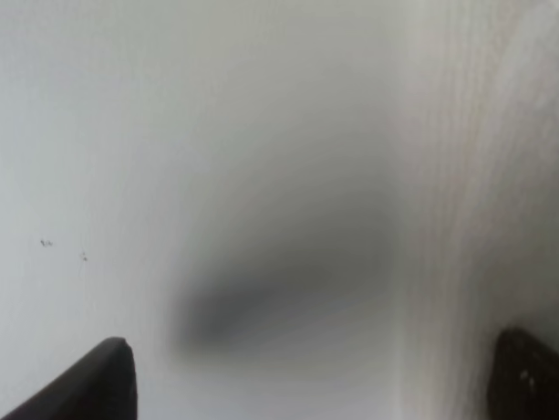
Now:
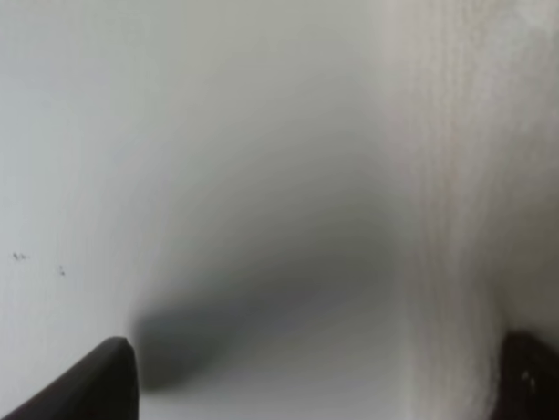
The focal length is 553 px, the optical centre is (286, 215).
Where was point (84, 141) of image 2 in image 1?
[111, 140]
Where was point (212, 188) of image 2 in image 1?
[222, 185]
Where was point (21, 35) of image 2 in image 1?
[61, 45]
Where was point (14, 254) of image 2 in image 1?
[41, 240]
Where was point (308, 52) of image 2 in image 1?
[311, 69]
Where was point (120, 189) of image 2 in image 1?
[141, 184]
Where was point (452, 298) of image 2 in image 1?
[433, 289]
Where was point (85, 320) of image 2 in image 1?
[103, 302]
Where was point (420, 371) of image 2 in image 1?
[403, 355]
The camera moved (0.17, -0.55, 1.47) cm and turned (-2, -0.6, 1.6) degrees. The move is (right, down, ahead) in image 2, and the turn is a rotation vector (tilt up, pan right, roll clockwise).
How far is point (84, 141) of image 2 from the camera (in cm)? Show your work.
Match in image 1: (111, 140)
Lens distortion: small
Without the rotation = (111, 140) rotated by (2, 0.6, -1.6) degrees = (114, 125)
Parallax in x = 114 - 84 = 30 px
Pixels from centre = 114 - 286 = -172 px
Depth = (focal length * move right - pixels from centre * move ahead) / parallax = (553 * 0.17 - (-172) * 1.47) / 30 = (94.01 - (-252.84)) / 30 = 346.85 / 30 = 11.6 cm
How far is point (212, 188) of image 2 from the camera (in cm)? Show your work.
Match in image 1: (222, 185)
Lens distortion: small
Without the rotation = (222, 185) rotated by (2, 0.6, -1.6) degrees = (227, 167)
Parallax in y = 167 - 188 = -21 px
Pixels from centre = 167 - 215 = -48 px
Depth = (focal length * move down - pixels from centre * move ahead) / parallax = (553 * (-0.55) - (-48) * 1.47) / (-21) = (-304.15 - (-70.56)) / (-21) = -233.59 / (-21) = 11.1 cm
